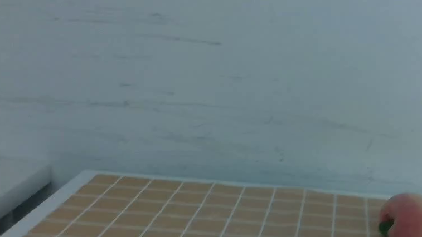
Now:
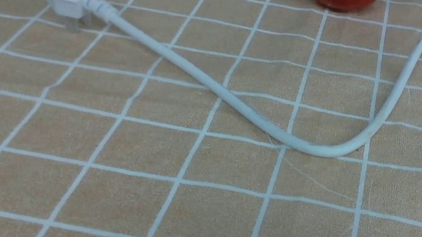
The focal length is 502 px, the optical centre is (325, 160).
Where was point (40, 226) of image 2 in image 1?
out of view
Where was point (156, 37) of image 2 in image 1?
out of view
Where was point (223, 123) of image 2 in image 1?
out of view
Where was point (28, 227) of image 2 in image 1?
out of view
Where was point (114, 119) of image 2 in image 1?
out of view
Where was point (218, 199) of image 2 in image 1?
out of view
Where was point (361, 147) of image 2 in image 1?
out of view
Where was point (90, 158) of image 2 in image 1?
out of view
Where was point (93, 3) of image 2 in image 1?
out of view
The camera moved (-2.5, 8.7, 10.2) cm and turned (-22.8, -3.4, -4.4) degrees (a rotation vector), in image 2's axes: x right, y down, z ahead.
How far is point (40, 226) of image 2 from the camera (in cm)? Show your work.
Match in image 1: out of view, so can't triangulate
Depth ≈ 22.5 cm
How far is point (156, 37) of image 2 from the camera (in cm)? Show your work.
Match in image 1: out of view, so can't triangulate
Depth ≈ 33.6 cm
